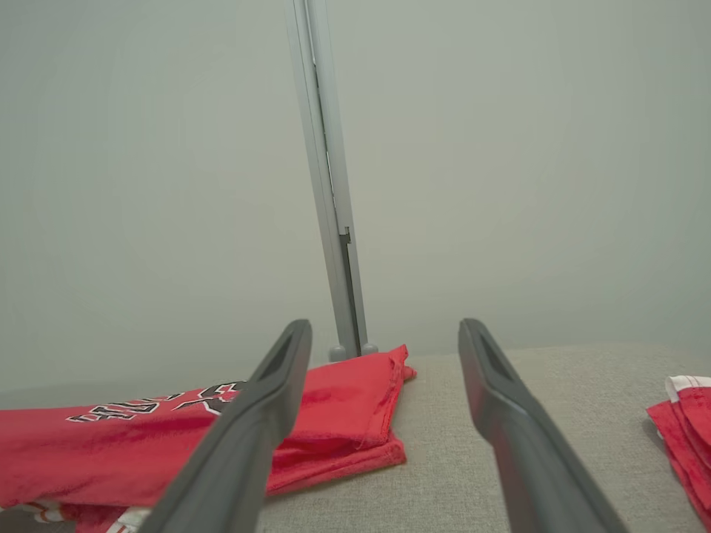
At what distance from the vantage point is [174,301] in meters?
0.834

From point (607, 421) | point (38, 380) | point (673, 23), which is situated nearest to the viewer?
point (607, 421)

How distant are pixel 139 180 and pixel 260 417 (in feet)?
2.757

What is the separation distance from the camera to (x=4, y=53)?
0.745 metres

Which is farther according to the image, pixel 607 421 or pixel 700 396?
pixel 607 421

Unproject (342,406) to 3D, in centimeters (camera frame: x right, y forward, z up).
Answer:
(-1.1, 31.4, -12.3)

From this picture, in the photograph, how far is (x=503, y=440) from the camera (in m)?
0.070

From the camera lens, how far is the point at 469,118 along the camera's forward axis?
26.37 inches

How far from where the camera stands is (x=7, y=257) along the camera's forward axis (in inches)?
33.85

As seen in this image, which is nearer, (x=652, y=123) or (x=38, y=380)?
(x=652, y=123)

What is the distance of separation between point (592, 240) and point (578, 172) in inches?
5.34

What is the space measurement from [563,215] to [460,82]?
0.310m

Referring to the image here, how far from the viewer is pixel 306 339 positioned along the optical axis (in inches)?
3.86

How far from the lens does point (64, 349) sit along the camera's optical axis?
2.970 ft

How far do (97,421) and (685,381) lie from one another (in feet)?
1.486

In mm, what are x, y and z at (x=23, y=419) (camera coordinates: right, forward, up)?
(-262, 288, -120)

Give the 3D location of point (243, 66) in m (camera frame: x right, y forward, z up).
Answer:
(-0.201, 0.700, 0.358)

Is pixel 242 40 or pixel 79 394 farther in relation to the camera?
pixel 242 40

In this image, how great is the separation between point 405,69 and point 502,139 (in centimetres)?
21.2

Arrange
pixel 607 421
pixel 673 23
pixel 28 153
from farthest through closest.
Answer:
pixel 28 153
pixel 673 23
pixel 607 421

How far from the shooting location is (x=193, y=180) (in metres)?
0.762

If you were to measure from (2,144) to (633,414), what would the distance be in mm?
1155

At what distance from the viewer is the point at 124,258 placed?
0.824 m
